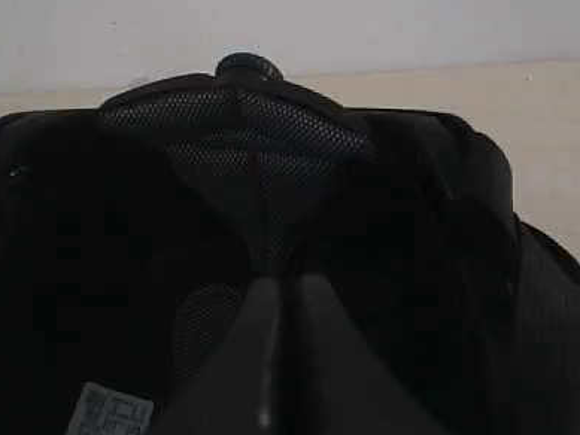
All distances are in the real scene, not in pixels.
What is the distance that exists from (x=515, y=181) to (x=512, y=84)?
162 millimetres

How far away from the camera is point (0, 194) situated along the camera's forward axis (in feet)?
0.833

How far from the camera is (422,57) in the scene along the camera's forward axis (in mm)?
682

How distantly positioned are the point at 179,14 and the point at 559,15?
13.69 inches

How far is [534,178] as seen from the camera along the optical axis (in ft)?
1.700

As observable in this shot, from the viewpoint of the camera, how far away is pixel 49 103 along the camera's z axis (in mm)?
722

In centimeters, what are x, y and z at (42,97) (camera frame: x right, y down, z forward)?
(-24.9, -12.1, 73.5)

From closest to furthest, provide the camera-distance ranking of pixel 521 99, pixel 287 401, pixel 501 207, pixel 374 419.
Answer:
pixel 374 419
pixel 287 401
pixel 501 207
pixel 521 99

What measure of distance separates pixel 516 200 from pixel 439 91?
0.182 metres

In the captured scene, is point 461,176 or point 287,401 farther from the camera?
point 461,176

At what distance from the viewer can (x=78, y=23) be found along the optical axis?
697mm

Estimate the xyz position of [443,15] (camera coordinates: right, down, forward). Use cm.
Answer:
(14.0, -18.3, 65.3)

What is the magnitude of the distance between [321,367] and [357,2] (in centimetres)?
60.5

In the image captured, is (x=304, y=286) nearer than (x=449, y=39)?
Yes

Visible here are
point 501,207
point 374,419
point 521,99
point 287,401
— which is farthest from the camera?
point 521,99

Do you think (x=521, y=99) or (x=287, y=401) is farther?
(x=521, y=99)

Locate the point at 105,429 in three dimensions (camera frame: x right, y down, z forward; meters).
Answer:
(-0.072, 0.082, 0.300)

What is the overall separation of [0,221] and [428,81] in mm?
486

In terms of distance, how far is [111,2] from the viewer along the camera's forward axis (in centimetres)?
68.0

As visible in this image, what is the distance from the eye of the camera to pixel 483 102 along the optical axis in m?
0.623

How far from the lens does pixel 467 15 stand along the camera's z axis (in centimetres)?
65.0

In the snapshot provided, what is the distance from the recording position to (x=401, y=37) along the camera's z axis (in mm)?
671
